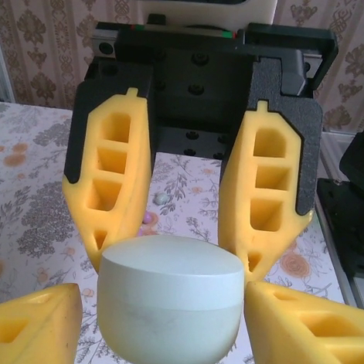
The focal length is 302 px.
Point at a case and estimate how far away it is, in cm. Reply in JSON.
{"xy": [169, 308], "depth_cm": 6.5}
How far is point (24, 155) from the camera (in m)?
0.56
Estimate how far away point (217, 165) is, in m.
0.56
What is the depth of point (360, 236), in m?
0.42
